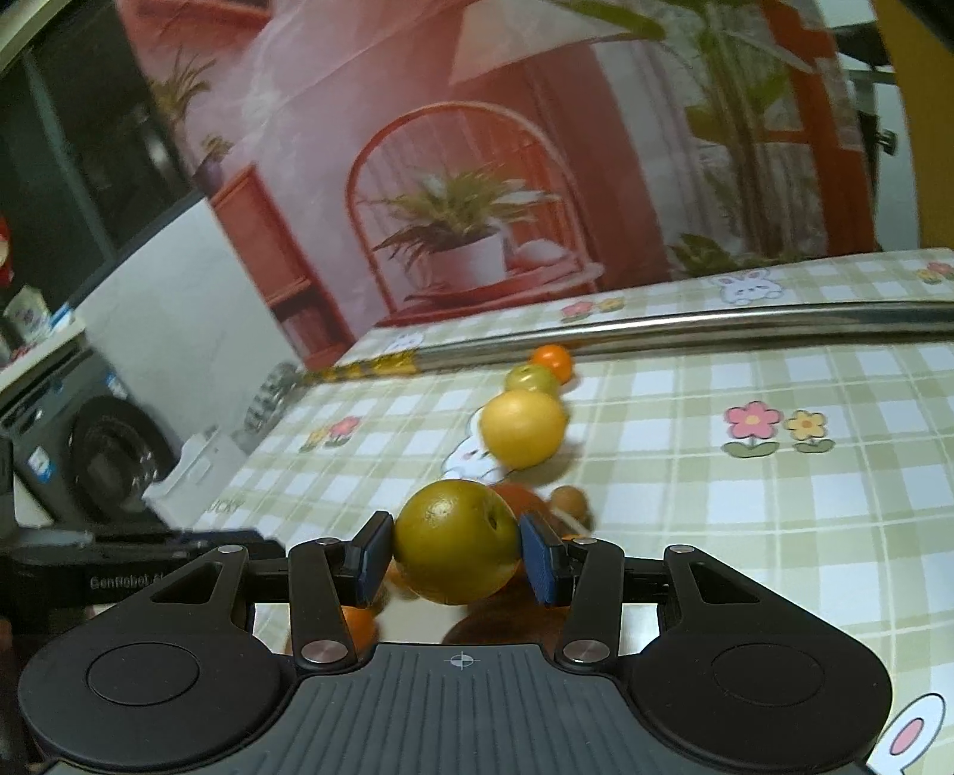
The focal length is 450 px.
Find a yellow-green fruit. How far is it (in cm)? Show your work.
Pixel: (528, 375)
Edges: (507, 375), (558, 381)
Size in pixels = √((558 - 507)² + (381 - 375)²) = 51 px
Real size ≈ 4.2 cm
Depth = focal length × real size / size in pixels = 450 × 4.2 / 51 = 37.1 cm
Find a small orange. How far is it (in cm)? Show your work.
Pixel: (551, 356)
Edges: (538, 348), (572, 372)
Size in pixels = √((572 - 538)² + (372 - 348)²) = 42 px
Real size ≈ 3.7 cm
Depth = focal length × real size / size in pixels = 450 × 3.7 / 42 = 39.6 cm
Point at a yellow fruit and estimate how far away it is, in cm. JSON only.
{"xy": [455, 531], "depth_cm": 12.5}
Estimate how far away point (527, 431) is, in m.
0.300
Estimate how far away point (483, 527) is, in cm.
12.7
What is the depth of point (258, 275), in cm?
93.5
